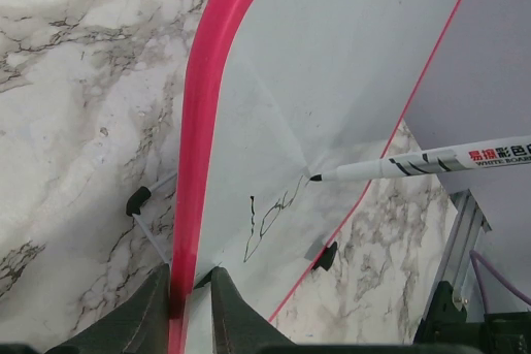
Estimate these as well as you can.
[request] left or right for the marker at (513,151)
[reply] Right.
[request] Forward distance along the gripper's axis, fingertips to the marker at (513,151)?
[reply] ~3.1 cm.
